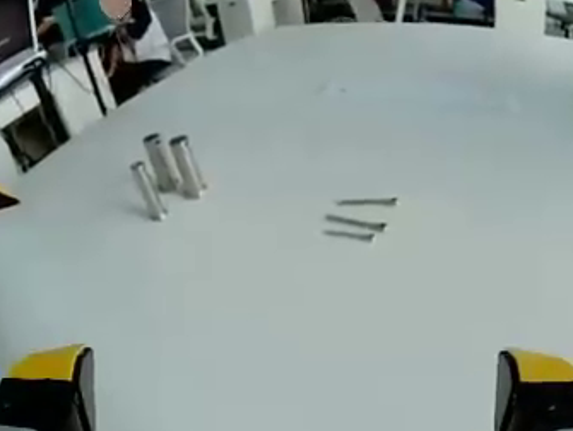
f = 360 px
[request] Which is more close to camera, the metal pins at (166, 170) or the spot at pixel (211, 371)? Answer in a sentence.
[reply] In this photo, of the metal pins at (166, 170) and the spot at pixel (211, 371), the one closer to the camera is the spot at pixel (211, 371).
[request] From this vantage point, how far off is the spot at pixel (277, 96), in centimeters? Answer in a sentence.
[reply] The spot at pixel (277, 96) has a depth from the camera of 56.1 centimeters.
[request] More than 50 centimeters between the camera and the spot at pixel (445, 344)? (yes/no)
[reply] No
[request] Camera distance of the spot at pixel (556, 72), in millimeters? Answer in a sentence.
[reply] The depth of the spot at pixel (556, 72) is 506 millimeters.
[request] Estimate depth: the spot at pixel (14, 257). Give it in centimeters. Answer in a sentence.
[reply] Seen from the camera, the spot at pixel (14, 257) lies at a depth of 34.1 centimeters.
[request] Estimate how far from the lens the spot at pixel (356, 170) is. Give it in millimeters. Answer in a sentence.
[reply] From the lens, the spot at pixel (356, 170) is about 361 millimeters away.
